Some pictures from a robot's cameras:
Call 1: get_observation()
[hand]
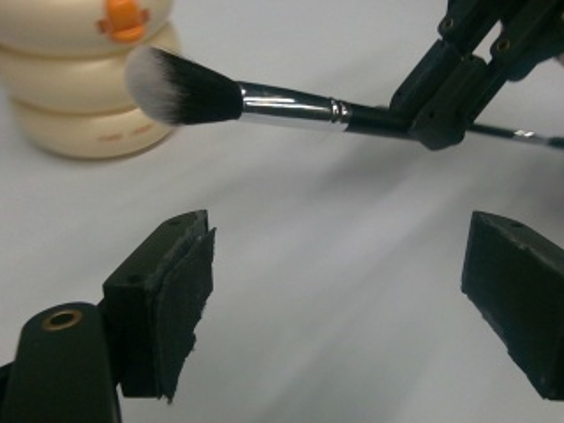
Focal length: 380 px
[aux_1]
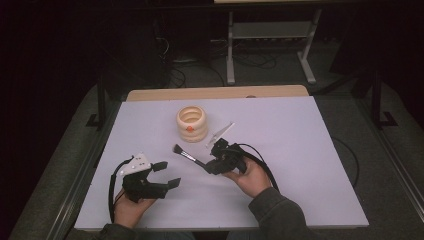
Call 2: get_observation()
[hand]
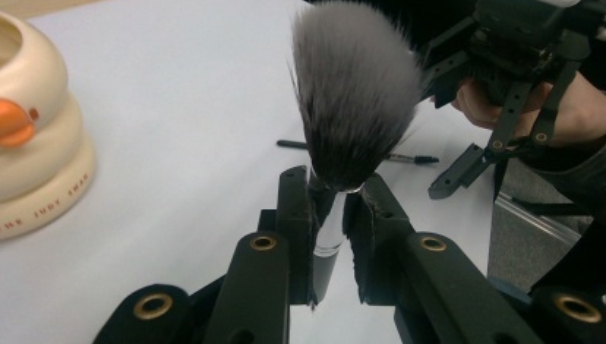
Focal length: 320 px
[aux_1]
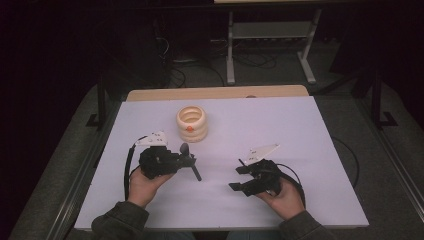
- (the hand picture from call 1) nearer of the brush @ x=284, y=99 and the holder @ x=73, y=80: the brush
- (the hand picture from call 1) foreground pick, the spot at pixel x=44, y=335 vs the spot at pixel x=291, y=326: the spot at pixel x=44, y=335
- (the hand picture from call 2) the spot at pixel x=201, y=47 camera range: 36.7 centimeters
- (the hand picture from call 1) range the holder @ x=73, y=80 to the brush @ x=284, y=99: 12.1 centimeters
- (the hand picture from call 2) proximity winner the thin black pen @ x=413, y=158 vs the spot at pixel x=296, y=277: the spot at pixel x=296, y=277
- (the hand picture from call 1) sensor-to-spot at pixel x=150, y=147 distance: 25.5 centimeters
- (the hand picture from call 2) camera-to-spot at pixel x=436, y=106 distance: 25.9 centimeters
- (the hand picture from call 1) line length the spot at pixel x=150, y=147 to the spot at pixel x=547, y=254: 23.4 centimeters
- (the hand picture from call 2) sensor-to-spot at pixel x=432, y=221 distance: 28.5 centimeters
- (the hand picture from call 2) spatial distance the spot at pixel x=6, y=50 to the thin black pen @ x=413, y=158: 32.7 centimeters
